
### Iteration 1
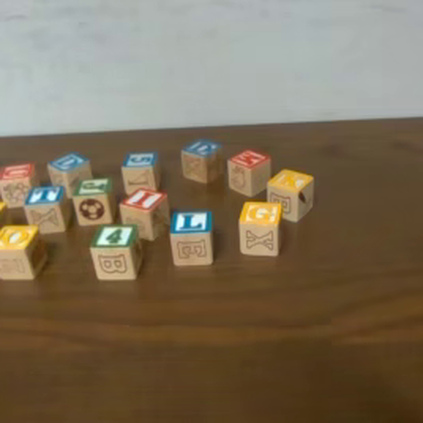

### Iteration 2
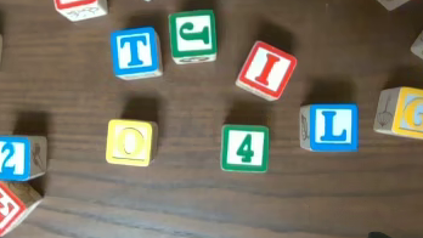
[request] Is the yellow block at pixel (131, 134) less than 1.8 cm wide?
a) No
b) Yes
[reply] a) No
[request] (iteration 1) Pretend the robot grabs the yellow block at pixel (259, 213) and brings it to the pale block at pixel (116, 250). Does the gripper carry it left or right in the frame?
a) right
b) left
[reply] b) left
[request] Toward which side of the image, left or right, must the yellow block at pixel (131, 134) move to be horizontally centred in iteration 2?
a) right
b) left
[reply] a) right
